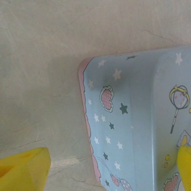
Input: From the wrist camera, does the tin at (145,119) show up left or right of the gripper?
Output: right
Input: i need the depth for the tin at (145,119)
Give it in cm.
Output: 7.1
